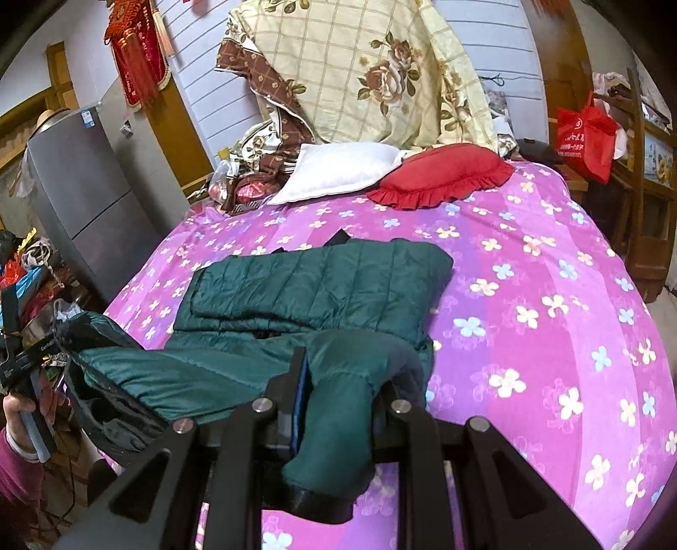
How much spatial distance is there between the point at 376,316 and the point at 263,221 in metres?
0.604

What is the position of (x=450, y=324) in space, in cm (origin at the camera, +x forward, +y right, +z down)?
(31.5, 16.4, 4.7)

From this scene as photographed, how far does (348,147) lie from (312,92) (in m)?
0.319

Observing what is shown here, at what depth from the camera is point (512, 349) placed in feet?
0.836

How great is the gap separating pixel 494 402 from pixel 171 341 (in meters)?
0.522

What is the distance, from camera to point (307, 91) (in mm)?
808

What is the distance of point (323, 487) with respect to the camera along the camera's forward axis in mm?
58

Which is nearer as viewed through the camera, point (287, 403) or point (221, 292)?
point (287, 403)

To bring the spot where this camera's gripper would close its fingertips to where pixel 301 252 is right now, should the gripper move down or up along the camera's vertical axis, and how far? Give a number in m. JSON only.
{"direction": "up", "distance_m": 0.098}

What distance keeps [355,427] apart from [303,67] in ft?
3.706

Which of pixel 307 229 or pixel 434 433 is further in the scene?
pixel 307 229

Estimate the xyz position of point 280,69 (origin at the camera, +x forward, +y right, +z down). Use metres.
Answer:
(0.729, -0.182, -0.856)

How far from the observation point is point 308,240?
60.0cm

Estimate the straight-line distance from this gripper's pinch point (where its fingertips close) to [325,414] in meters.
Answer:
0.053

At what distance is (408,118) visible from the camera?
0.795 m

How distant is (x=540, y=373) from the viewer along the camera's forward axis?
0.215 meters

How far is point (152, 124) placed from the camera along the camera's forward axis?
110.4 cm

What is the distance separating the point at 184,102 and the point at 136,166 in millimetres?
765

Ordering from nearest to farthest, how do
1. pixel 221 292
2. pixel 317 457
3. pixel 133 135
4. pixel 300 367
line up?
pixel 317 457
pixel 300 367
pixel 221 292
pixel 133 135

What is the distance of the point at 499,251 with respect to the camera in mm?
382

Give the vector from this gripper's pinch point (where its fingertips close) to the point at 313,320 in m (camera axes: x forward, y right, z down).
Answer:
(0.186, -0.017, 0.002)

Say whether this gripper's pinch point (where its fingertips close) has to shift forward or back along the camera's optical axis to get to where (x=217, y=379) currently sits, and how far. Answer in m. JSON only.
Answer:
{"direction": "forward", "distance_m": 0.020}

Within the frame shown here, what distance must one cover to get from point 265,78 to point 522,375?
1171 millimetres

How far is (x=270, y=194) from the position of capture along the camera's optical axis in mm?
995

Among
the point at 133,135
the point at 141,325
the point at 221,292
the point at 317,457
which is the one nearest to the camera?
the point at 317,457

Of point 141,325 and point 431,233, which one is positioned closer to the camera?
point 431,233

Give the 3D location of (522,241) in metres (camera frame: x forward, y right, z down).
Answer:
(0.367, 0.355, -0.086)
